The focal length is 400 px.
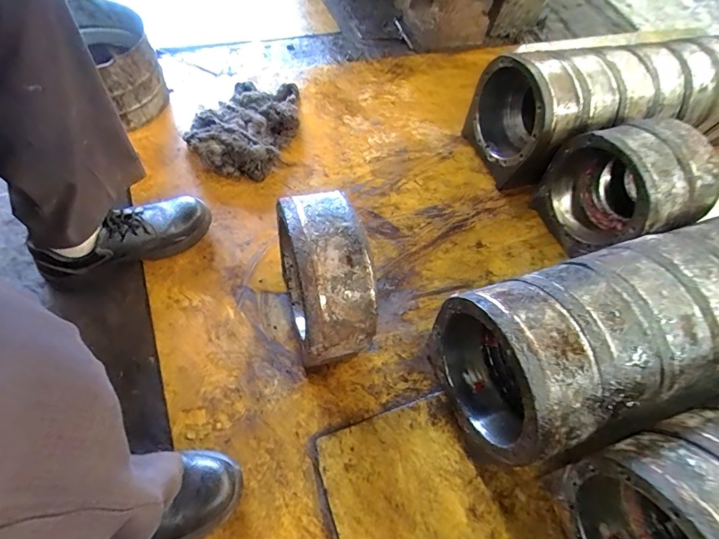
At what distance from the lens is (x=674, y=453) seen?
447 millimetres

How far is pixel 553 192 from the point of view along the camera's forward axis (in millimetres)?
759

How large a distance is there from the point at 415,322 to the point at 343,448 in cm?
24.0

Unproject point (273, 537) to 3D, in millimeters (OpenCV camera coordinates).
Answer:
(-113, 350, 522)

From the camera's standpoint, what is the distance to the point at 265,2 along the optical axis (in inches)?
41.19

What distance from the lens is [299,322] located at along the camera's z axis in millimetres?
622

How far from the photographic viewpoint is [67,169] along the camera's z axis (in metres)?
0.493

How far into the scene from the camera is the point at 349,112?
0.889m

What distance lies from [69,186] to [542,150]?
2.475 ft

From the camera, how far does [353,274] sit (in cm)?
48.4

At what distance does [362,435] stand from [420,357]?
161mm

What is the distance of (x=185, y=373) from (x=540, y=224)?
0.716 metres

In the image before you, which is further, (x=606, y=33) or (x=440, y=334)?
(x=606, y=33)

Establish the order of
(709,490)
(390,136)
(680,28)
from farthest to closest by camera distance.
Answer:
(680,28)
(390,136)
(709,490)

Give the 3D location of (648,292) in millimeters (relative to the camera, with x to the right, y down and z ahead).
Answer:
(369, 30, 509)

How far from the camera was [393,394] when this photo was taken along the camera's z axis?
639 millimetres

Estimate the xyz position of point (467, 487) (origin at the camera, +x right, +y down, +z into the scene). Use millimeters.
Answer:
(157, 317, 581)

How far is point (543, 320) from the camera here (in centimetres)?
46.7

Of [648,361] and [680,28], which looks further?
[680,28]

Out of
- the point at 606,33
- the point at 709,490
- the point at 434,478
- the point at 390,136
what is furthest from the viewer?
the point at 606,33

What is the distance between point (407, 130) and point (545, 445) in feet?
2.246

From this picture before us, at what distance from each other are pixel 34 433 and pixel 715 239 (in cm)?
76.8
